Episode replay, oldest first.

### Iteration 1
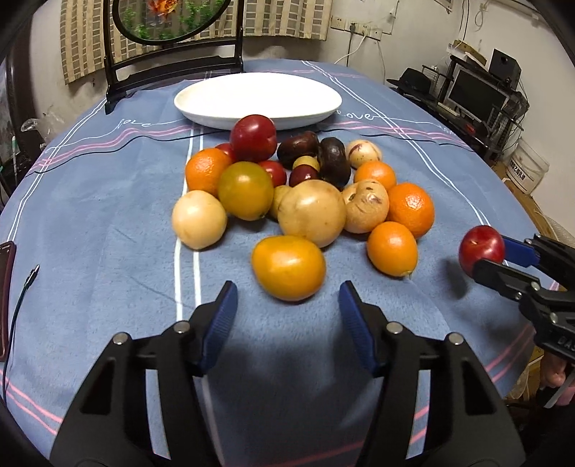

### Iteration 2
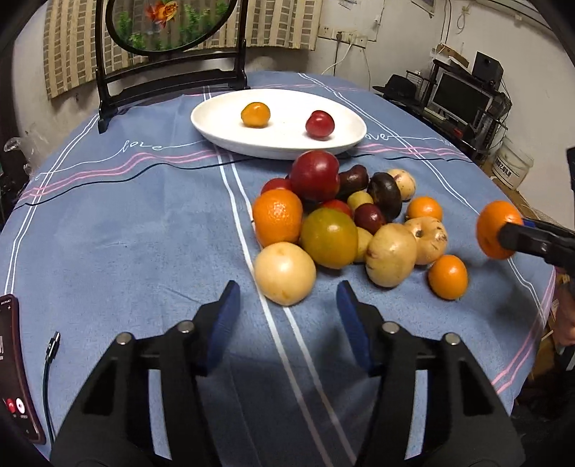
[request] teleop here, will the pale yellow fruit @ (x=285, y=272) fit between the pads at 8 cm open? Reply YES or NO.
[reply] YES.
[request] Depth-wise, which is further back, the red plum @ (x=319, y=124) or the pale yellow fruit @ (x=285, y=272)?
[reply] The red plum.
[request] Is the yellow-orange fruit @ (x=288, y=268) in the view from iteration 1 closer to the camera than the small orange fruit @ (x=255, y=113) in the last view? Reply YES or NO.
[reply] YES.
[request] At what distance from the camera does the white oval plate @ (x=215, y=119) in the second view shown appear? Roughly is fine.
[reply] 29 cm.
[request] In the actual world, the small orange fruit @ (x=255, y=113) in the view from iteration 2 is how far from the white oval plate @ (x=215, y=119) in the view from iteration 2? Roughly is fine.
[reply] 7 cm.
